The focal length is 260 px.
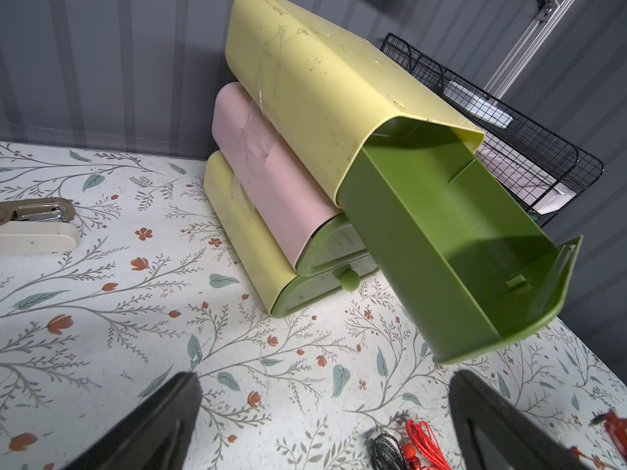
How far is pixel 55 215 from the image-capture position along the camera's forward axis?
0.252m

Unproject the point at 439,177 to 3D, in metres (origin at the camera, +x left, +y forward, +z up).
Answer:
(-0.144, 0.296, 0.061)

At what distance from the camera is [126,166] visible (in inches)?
13.96

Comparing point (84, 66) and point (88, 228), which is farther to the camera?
point (84, 66)

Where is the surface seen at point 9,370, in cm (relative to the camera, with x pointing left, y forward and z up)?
(20.9, 18.7, -8.7)

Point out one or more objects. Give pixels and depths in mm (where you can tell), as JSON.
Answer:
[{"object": "green drawer", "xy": [453, 244]}, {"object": "stapler", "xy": [22, 225], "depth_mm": 231}]

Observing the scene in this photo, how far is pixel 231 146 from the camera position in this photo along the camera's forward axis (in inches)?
10.80

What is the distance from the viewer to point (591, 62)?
0.529 metres

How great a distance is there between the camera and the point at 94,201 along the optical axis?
0.302 meters

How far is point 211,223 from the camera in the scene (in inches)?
13.60

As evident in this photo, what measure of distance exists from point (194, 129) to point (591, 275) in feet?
2.718

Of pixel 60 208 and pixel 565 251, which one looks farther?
pixel 60 208

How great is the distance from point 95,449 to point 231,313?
8.56 inches

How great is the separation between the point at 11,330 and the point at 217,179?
0.665ft

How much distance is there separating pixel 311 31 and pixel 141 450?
9.47 inches

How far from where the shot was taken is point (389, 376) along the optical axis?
0.296 m

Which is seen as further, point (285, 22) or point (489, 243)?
point (489, 243)

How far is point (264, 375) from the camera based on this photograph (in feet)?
0.812
